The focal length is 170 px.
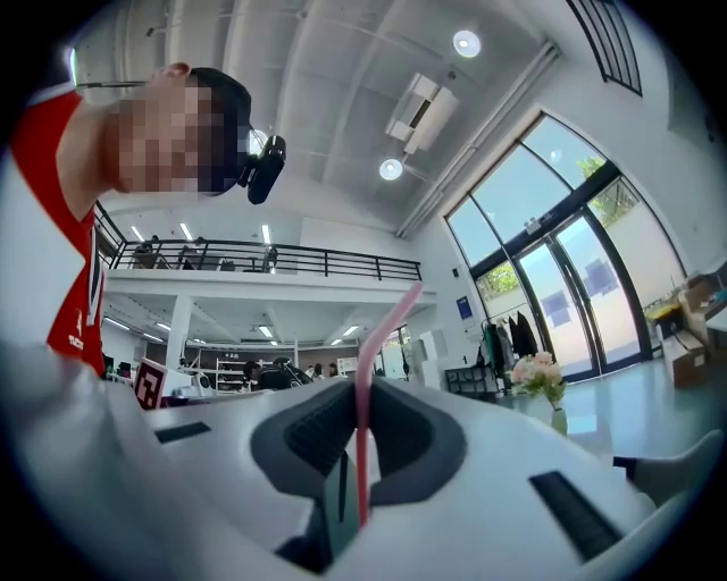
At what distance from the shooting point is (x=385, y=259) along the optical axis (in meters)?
4.159

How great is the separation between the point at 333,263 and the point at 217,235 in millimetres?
4815

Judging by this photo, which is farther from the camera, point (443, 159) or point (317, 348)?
point (317, 348)

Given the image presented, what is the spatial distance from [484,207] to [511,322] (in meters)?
2.543

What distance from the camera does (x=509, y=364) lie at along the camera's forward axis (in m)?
2.161

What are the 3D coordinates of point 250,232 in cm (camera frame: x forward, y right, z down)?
(495.0, -385.6, -193.9)

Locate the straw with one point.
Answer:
(364, 443)

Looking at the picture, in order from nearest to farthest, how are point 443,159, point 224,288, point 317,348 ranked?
point 224,288
point 443,159
point 317,348

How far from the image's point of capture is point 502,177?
8.728 ft

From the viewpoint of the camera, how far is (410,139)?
2.851 metres

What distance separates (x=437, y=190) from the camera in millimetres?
3654

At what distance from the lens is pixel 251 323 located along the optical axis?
4.322m

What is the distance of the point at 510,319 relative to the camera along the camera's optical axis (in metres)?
2.326

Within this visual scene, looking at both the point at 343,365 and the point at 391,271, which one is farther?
the point at 343,365

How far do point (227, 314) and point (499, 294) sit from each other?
241.11 inches

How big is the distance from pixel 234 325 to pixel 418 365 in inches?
206.67

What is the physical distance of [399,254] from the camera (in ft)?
15.385

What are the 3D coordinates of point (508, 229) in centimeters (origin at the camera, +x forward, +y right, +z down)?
(268.2, 277.6, -117.6)
